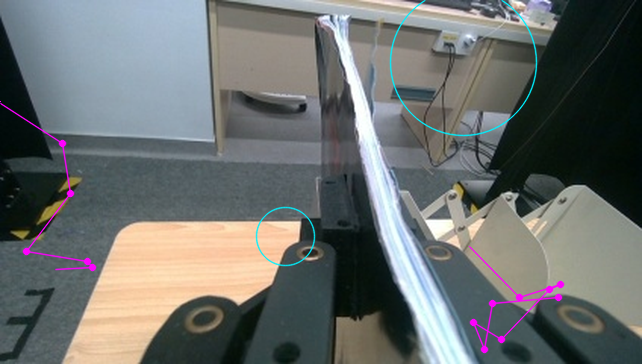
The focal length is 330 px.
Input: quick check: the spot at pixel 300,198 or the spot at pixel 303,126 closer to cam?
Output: spot at pixel 300,198
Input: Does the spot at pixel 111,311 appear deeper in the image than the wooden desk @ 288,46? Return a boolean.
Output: False
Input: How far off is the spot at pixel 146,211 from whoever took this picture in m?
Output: 1.27
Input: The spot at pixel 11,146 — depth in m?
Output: 1.18
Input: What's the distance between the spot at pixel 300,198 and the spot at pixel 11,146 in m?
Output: 1.08
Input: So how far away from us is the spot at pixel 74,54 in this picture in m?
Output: 1.23
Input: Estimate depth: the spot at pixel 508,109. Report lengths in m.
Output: 1.70
